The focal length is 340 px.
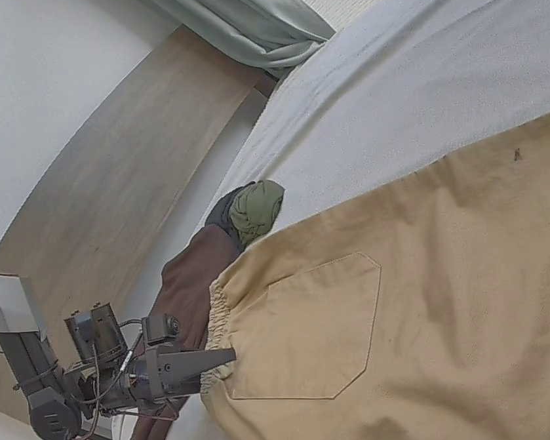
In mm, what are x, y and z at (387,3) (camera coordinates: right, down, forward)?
(294, -636, 884)

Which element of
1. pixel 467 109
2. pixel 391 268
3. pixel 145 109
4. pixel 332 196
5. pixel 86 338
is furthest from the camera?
pixel 145 109

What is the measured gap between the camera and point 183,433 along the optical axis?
1.338 feet

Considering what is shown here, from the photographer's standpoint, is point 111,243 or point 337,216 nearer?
point 337,216

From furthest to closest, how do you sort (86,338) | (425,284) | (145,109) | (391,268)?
1. (145,109)
2. (86,338)
3. (391,268)
4. (425,284)

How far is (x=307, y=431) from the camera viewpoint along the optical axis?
195 mm

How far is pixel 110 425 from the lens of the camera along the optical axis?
839 mm

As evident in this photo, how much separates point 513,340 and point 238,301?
10.99 inches

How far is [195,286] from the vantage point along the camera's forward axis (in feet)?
1.87

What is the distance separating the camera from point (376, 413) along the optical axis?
0.17m

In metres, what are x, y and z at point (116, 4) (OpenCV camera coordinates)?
(-0.664, -0.884, 1.271)

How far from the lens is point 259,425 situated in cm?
22.5

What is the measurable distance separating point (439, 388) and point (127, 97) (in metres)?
1.27

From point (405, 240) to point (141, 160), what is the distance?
102.9 cm

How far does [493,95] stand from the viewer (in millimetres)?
264

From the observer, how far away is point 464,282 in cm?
18.9

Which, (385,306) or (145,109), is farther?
(145,109)

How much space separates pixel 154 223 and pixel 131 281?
192mm

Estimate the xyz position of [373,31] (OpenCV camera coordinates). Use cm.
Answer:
(22.1, -46.6, 77.2)

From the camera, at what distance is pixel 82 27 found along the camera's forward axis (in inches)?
46.83

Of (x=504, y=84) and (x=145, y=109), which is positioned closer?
(x=504, y=84)

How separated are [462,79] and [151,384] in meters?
0.44

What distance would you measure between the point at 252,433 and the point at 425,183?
0.782 ft
